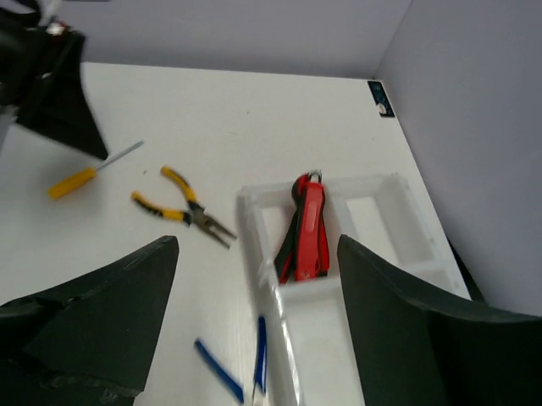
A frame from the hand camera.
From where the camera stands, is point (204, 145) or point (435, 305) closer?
point (435, 305)
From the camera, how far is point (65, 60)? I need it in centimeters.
29.3 centimetres
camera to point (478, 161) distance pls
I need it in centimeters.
50.8 centimetres
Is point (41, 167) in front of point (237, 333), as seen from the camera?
no
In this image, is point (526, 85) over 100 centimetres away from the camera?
no
